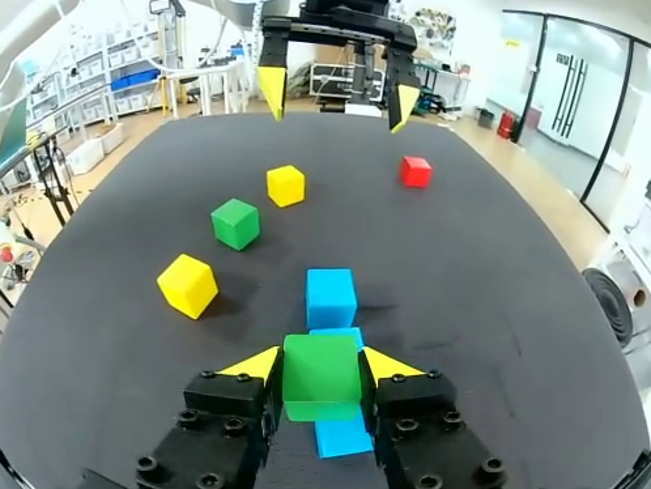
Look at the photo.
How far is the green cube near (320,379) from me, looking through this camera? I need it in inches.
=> 3.6
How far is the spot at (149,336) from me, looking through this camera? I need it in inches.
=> 6.5
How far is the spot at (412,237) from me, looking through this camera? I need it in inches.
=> 10.5
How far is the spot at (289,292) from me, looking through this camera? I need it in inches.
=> 8.2
